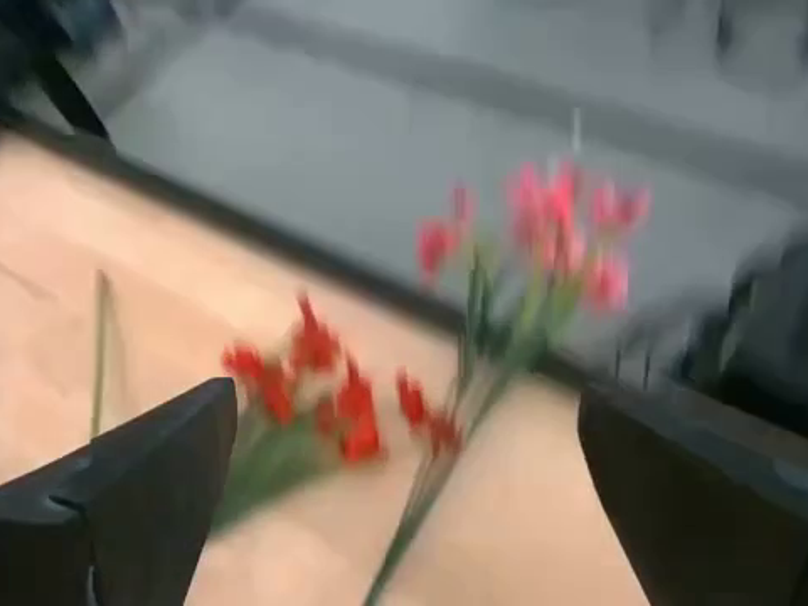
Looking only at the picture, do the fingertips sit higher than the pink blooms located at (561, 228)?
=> No.
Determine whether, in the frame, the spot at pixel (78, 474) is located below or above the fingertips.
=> In the frame, the spot at pixel (78, 474) is below the fingertips.
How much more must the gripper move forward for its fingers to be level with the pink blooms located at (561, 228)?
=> Around 0.263 metres forward.
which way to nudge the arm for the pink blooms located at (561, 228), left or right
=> Right, no doubt.
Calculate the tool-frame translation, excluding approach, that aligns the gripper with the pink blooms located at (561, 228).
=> Move 0.123 metres right and 0.024 metres down.
